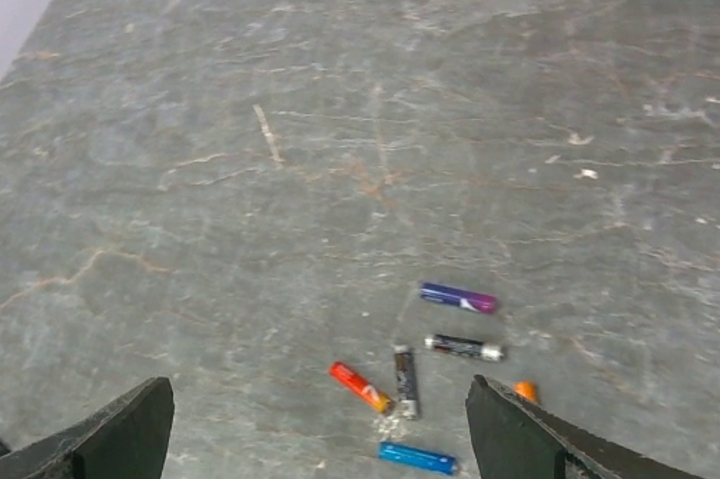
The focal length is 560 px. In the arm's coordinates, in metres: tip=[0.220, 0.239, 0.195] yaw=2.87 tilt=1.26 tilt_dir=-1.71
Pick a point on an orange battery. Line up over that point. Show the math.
Orange battery: at (342, 372)
Spot straight below the gripper: (444, 458)
Error right in the picture ≈ -0.057 m
Error up in the picture ≈ 0.055 m
Picture right, in the arm's axes = (cos(yaw), sin(yaw)) = (cos(2.87), sin(2.87)) = (-0.963, 0.268)
Picture up, in the arm's axes = (-sin(yaw), cos(yaw)) = (-0.268, -0.963)
Move = error right · picture right + error up · picture up = -0.057 · (-0.963, 0.268) + 0.055 · (-0.268, -0.963) = (0.040, -0.068) m
Target = tip + move = (0.220, 0.239) + (0.040, -0.068) = (0.260, 0.171) m
Distance to move = √(0.040² + (-0.068)²) = 0.079 m
Already lined up (within 0.02 m)? 0.079 ≥ 0.02, so no
